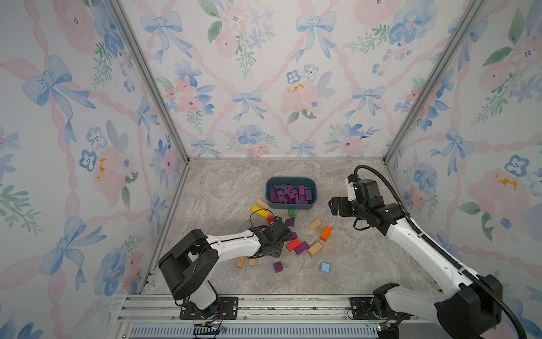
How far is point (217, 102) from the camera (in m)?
1.000
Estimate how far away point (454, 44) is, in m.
0.776
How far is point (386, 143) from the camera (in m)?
1.192
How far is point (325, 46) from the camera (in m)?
0.823
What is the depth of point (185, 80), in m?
0.913
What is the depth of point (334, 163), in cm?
121.7
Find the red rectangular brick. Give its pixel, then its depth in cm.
(290, 246), 89.7 cm
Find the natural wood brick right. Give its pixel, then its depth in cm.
(317, 223), 96.5 cm
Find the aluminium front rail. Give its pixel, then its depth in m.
(260, 316), 0.745 m
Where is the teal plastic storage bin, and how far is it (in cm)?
(290, 193), 104.1 cm
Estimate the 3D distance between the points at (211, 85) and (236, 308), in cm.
90.8
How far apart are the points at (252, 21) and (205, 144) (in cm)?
64.6
